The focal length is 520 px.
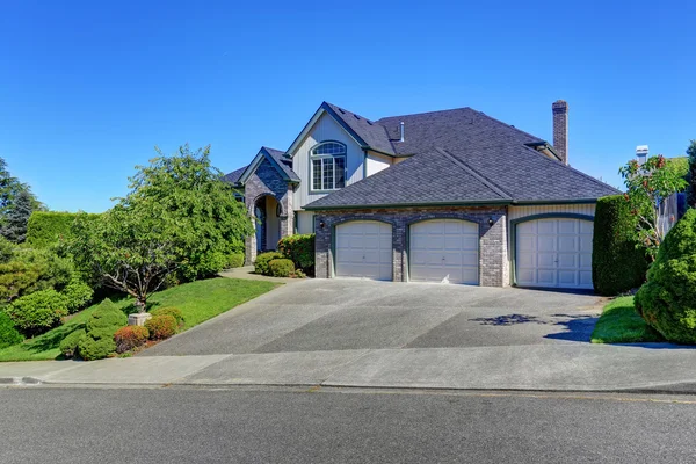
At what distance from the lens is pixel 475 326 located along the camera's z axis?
1221 cm

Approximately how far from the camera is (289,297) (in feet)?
59.7

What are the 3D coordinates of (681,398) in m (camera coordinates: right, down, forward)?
(4.21, 2.10, 6.62)

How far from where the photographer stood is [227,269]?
26.5 metres

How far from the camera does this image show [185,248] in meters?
18.0

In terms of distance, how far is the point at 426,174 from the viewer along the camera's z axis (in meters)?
22.1

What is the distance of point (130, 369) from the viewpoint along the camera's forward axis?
38.5 ft

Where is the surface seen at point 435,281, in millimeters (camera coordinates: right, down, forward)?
(3372, 1898, 20203)

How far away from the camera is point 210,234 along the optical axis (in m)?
22.1

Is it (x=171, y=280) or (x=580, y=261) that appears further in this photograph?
(x=171, y=280)

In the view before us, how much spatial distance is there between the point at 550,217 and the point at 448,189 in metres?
3.89

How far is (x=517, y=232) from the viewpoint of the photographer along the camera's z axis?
19.0m

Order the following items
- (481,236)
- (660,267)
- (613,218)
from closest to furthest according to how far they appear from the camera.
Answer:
(660,267) < (613,218) < (481,236)

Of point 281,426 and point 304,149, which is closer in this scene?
point 281,426

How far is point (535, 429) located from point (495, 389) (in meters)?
1.79

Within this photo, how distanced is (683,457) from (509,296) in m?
11.7

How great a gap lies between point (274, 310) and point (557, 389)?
1050cm

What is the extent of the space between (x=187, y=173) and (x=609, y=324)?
61.6ft

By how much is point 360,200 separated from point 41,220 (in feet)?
64.6

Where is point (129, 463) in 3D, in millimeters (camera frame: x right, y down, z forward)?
(-2415, 2556, 5797)

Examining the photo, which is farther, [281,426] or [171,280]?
[171,280]

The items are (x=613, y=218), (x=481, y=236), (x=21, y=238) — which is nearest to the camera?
(x=613, y=218)

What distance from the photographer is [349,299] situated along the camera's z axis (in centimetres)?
1717
